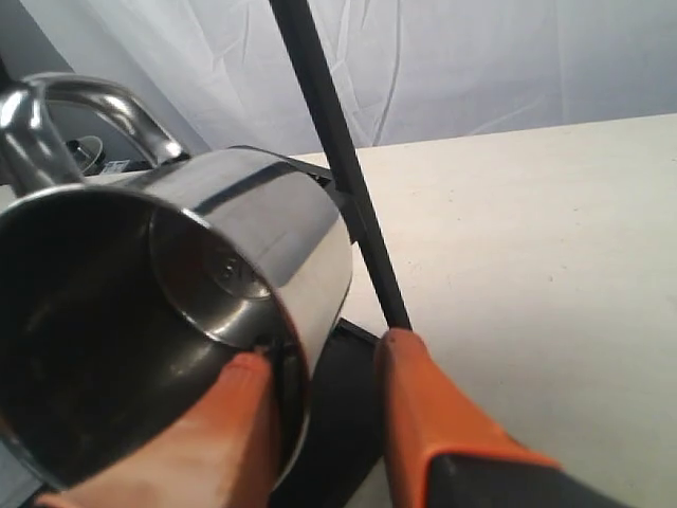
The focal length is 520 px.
> Figure out whether the handle located at 95,102 lies left or right of the hand.
Left.
> How far ahead of your fingertips is the handle located at 95,102, counting only the way the gripper faces?
1.8in.
